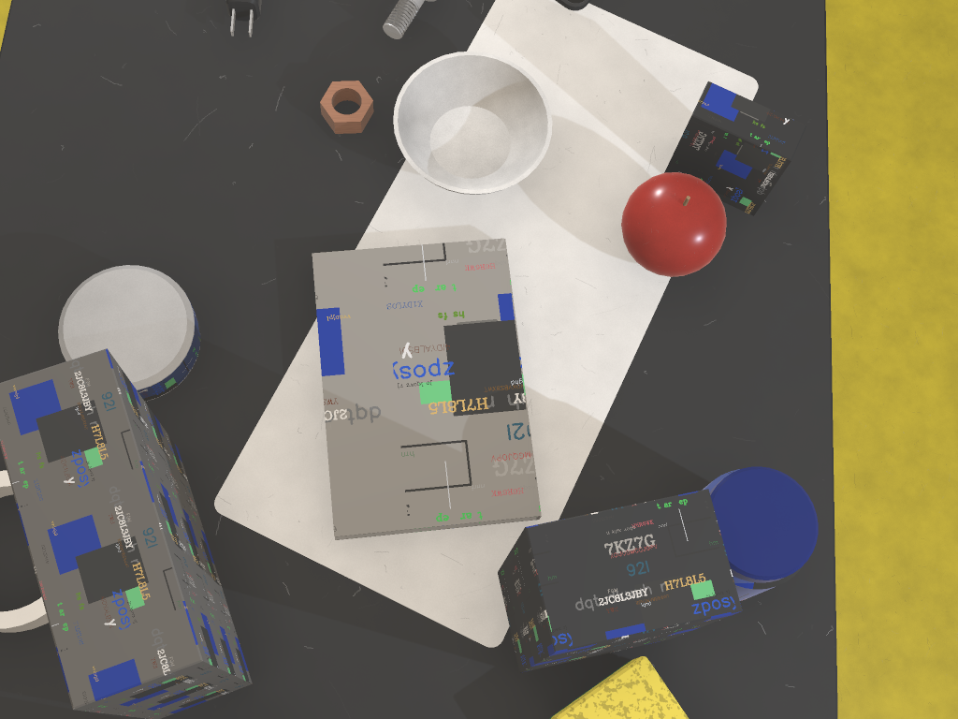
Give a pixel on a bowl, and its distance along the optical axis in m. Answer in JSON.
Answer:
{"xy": [472, 123], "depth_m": 0.864}

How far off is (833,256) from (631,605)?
132.7cm

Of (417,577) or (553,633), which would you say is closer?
(553,633)

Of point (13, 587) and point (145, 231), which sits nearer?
point (13, 587)

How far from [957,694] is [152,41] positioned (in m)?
1.348

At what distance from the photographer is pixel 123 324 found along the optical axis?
0.769m

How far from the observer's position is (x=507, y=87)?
0.858m

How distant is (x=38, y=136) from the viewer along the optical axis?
842mm

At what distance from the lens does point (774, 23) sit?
91.1 centimetres

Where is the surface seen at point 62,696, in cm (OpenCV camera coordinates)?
(-25.1, 20.3, 73.2)

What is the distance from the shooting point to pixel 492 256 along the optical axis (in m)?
0.823

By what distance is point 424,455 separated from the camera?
0.778 metres

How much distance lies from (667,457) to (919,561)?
1032 mm

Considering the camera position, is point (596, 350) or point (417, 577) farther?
point (596, 350)

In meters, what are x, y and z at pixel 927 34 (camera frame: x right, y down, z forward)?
(0.720, -0.522, 1.951)

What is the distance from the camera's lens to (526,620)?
0.676 m

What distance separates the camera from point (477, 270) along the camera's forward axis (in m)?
0.819

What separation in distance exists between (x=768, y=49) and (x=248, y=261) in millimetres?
414
